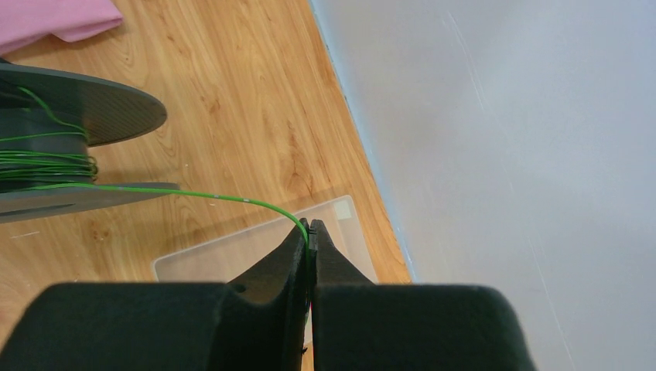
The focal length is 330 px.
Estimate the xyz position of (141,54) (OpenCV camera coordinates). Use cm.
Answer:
(-25.1, -17.7, 45.3)

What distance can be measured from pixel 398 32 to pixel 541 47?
0.206m

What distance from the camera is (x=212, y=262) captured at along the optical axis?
0.451 meters

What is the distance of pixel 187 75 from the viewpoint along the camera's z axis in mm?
480

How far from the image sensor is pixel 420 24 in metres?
0.477

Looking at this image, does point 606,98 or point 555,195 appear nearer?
point 606,98

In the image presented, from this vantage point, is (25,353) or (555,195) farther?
(555,195)

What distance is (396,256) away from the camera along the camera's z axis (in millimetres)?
621

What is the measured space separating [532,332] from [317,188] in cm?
38.3

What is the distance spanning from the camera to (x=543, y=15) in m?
0.360

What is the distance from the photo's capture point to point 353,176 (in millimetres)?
604

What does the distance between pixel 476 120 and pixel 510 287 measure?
24.7 centimetres

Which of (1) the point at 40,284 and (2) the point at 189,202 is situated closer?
(1) the point at 40,284

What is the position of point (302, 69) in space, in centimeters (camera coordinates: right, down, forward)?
(-4.0, -20.0, 58.7)

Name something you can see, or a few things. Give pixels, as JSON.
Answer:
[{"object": "cable", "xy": [216, 197]}]

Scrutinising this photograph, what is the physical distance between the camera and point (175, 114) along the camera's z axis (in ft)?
1.516

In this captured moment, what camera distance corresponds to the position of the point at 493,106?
430mm

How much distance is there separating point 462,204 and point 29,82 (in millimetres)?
502
